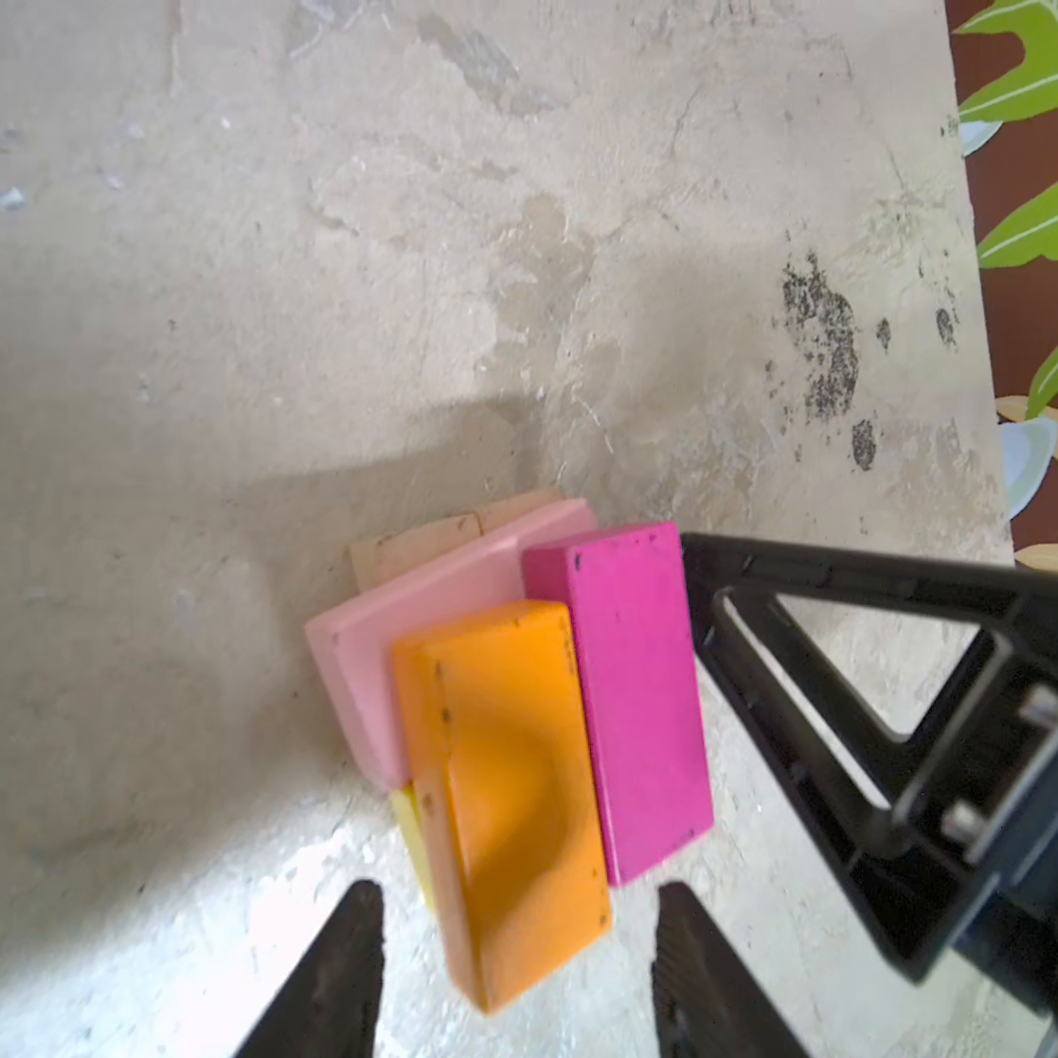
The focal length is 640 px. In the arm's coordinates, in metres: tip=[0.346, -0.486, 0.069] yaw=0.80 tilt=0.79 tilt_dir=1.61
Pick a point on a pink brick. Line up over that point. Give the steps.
Pink brick: at (384, 633)
Going straight down, the gripper lands at: (482, 907)
Gap right in the picture ~ -0.011 m
Gap up in the picture ~ 0.040 m
Picture right, in the arm's axes = (cos(yaw), sin(yaw)) = (cos(0.80), sin(0.80)) = (0.697, 0.717)
Picture up, in the arm's axes = (-sin(yaw), cos(yaw)) = (-0.717, 0.697)
Move = gap right * picture right + gap up * picture up = -0.011 * (0.697, 0.717) + 0.040 * (-0.717, 0.697) = (-0.036, 0.020) m
Target = tip + move = (0.346, -0.486) + (-0.036, 0.020) = (0.310, -0.466) m
Distance to move = sqrt((-0.036)**2 + 0.020**2) = 0.041 m
Lined up before the move (within 0.02 m)? 0.041 >= 0.02, so no
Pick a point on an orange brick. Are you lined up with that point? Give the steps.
Orange brick: at (505, 787)
Going straight down, the gripper lands at: (482, 907)
Gap right in the picture ~ 0.004 m
Gap up in the picture ~ 0.017 m
Picture right, in the arm's axes = (cos(yaw), sin(yaw)) = (cos(0.80), sin(0.80)) = (0.697, 0.717)
Picture up, in the arm's axes = (-sin(yaw), cos(yaw)) = (-0.717, 0.697)
Move = gap right * picture right + gap up * picture up = 0.004 * (0.697, 0.717) + 0.017 * (-0.717, 0.697) = (-0.009, 0.015) m
Target = tip + move = (0.346, -0.486) + (-0.009, 0.015) = (0.337, -0.471) m
Distance to move = sqrt((-0.009)**2 + 0.015**2) = 0.017 m
Lined up (within 0.02 m)? 0.017 < 0.02, so yes
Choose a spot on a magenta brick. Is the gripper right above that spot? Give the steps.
Magenta brick: at (628, 690)
Going straight down, the gripper lands at: (482, 907)
Gap right in the picture ~ 0.031 m
Gap up in the picture ~ 0.030 m
Picture right, in the arm's axes = (cos(yaw), sin(yaw)) = (cos(0.80), sin(0.80)) = (0.697, 0.717)
Picture up, in the arm's axes = (-sin(yaw), cos(yaw)) = (-0.717, 0.697)
Move = gap right * picture right + gap up * picture up = 0.031 * (0.697, 0.717) + 0.030 * (-0.717, 0.697) = (0.000, 0.043) m
Target = tip + move = (0.346, -0.486) + (0.000, 0.043) = (0.346, -0.443) m
Distance to move = sqrt(0.000**2 + 0.043**2) = 0.043 m
Lined up (within 0.02 m)? 0.043 >= 0.02, so no
